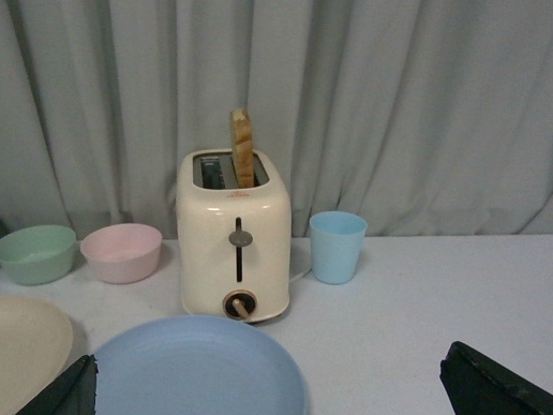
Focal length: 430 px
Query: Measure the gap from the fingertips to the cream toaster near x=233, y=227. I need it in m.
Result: I'd put it at 0.351m.
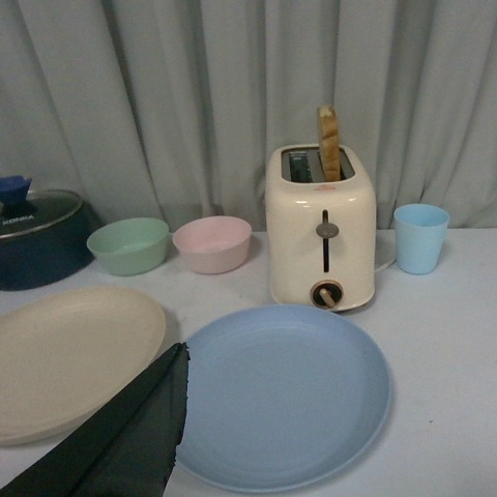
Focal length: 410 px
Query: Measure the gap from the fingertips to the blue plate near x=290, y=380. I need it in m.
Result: I'd put it at 0.346m.
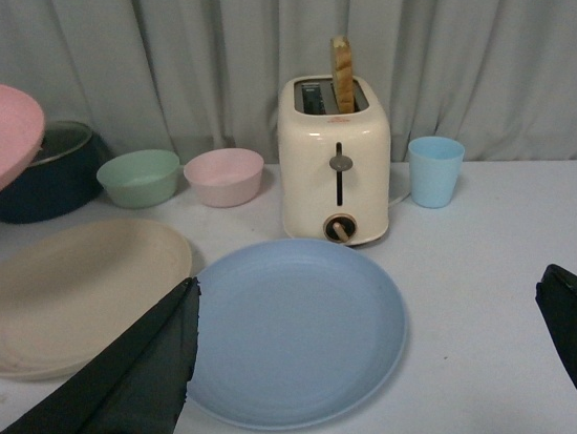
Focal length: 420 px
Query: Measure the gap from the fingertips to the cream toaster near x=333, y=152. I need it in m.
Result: I'd put it at 0.351m.
